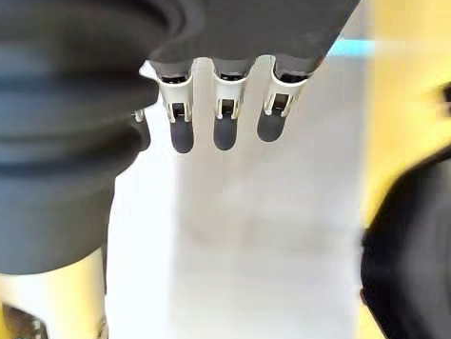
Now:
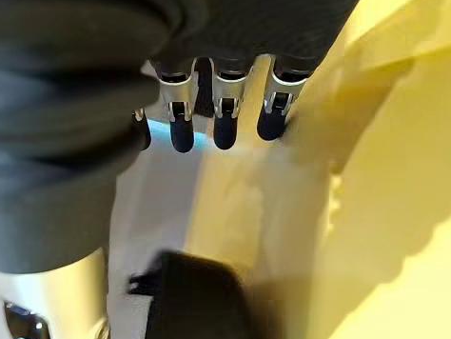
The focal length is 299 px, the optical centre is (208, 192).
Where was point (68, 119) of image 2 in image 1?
on the gripper
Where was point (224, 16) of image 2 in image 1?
on the gripper
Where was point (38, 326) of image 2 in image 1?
on the gripper
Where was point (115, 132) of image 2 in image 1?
on the gripper
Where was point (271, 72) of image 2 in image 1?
on the gripper
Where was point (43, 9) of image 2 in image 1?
on the gripper
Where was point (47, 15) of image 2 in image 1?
on the gripper
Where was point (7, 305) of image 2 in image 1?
on the gripper
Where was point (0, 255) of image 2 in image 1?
on the gripper
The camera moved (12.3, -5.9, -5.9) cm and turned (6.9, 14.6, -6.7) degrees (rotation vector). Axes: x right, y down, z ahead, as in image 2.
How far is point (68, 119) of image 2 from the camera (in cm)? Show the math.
Match in image 1: it moves with the camera, so can't triangulate
Depth by eye ≈ 5.1 cm
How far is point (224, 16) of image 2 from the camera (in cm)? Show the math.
Match in image 1: it moves with the camera, so can't triangulate
Depth by eye ≈ 6.8 cm
